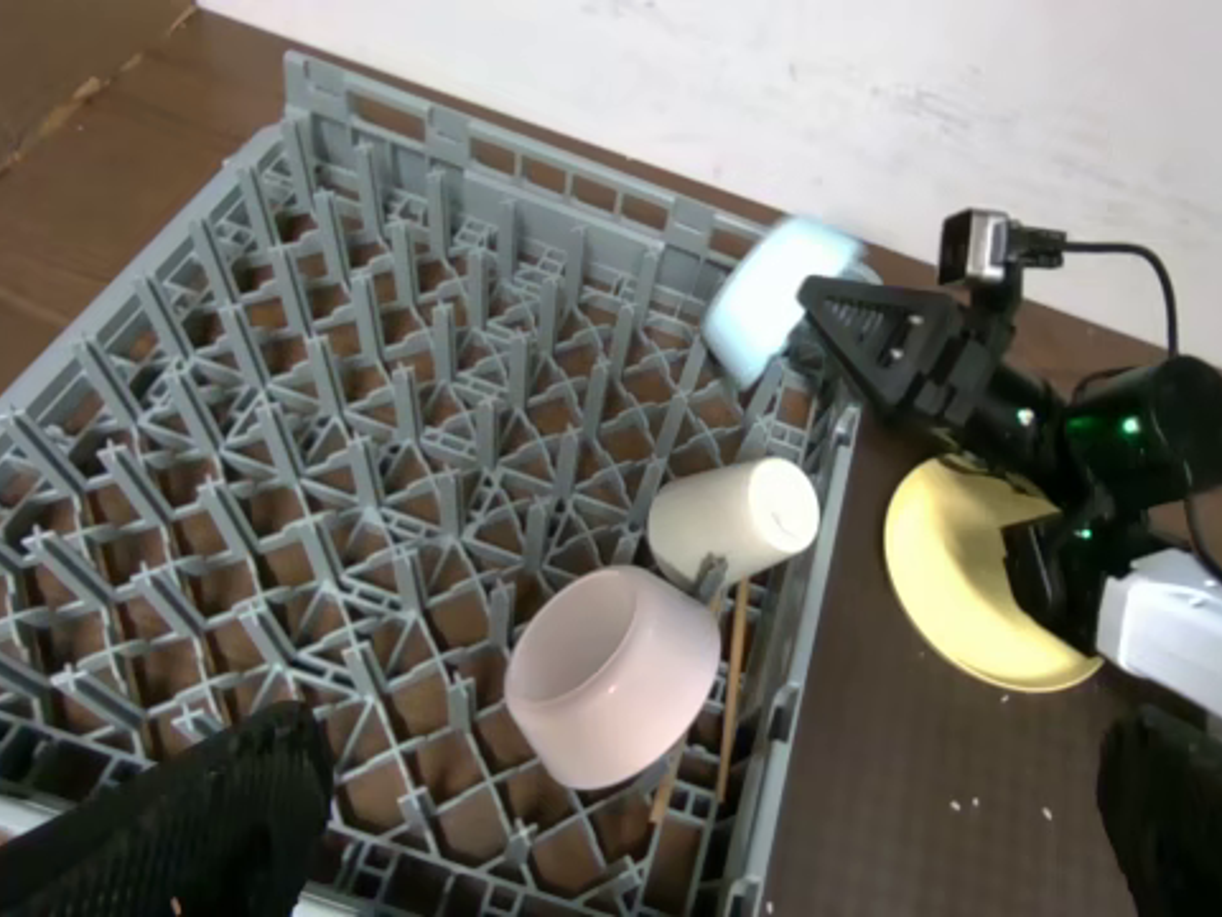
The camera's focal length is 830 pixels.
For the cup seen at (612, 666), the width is 107 mm.
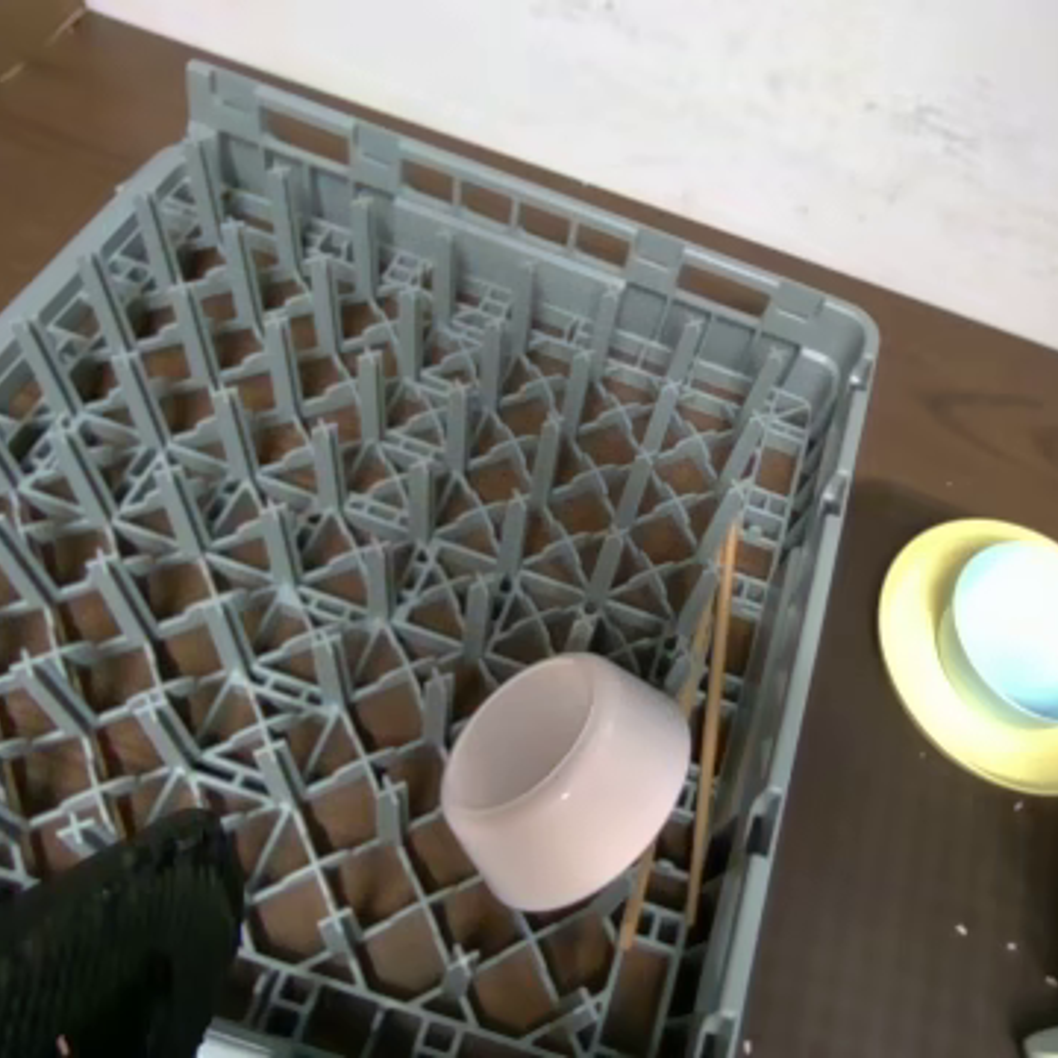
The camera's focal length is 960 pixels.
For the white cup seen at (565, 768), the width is 108 mm.
